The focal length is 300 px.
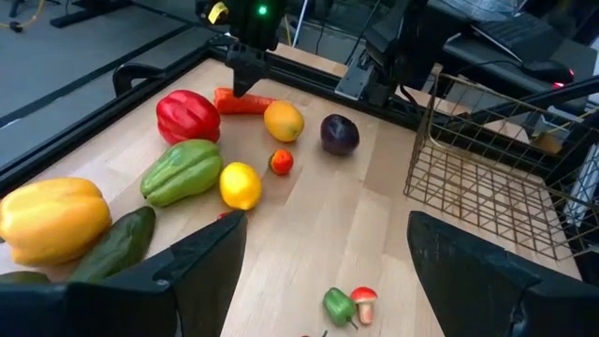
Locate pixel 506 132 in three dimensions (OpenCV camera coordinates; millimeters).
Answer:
(441, -85, 647)

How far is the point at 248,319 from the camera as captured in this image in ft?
0.99

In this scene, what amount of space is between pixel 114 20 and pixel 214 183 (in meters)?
3.11

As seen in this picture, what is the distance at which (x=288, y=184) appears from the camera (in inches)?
17.32

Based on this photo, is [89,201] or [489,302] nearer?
[489,302]

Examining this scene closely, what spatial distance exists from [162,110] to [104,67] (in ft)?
7.40

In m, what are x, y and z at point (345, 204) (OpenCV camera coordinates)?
(0.062, 0.047, 0.434)

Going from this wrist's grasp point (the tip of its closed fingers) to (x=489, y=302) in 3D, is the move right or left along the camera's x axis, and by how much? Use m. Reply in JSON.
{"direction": "right", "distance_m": 0.032}

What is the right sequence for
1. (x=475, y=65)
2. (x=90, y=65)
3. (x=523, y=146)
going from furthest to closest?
(x=90, y=65) → (x=475, y=65) → (x=523, y=146)

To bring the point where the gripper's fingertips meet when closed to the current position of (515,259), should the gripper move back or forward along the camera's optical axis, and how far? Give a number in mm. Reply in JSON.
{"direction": "back", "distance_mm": 38}

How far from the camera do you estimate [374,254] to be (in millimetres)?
386

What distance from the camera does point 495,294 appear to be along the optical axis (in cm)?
6.6

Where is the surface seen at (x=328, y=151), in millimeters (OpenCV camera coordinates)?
(43, -33, 491)

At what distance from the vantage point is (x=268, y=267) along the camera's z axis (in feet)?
1.13

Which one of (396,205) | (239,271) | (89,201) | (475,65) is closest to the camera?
(239,271)

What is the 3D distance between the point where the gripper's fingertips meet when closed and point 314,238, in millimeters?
282

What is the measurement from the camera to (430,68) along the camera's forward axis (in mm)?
944

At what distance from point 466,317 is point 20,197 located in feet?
1.16

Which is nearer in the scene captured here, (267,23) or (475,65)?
(267,23)

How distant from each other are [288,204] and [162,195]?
0.16 m

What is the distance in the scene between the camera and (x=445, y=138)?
1.948 feet

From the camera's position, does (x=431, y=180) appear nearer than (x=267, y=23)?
No

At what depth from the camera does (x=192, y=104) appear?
41.5 cm

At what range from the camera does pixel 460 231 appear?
0.09m

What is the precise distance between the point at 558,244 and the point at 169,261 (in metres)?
0.58

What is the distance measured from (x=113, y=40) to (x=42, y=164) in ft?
8.69

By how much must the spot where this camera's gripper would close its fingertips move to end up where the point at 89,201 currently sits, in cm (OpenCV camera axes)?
(-21.8, 1.0, 18.3)
